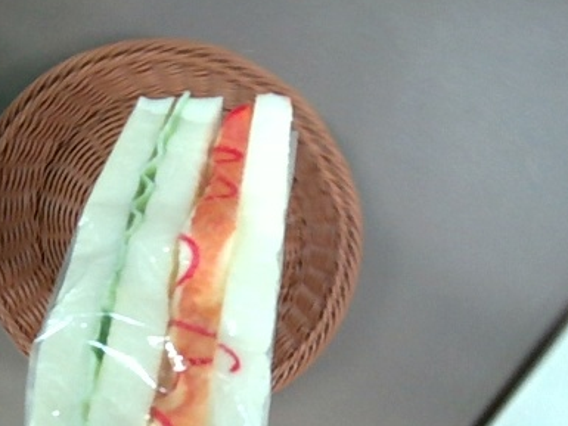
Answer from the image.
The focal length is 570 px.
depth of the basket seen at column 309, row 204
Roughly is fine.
About 44 cm.

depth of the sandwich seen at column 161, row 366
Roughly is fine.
About 12 cm.

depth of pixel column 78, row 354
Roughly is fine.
About 12 cm.

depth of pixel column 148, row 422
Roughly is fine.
About 11 cm.

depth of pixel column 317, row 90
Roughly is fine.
About 45 cm.

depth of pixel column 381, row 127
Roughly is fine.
About 46 cm.

